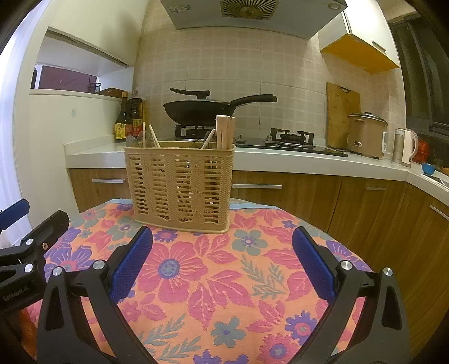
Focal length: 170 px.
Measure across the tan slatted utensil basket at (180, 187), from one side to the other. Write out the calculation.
Real size ≈ 16.2 cm
Edges: (173, 228), (180, 141)
Apparent size = √((180 − 173)² + (228 − 141)²) = 87 px
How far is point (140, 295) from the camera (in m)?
0.157
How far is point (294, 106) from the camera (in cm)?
94.7
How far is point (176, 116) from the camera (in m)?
0.655
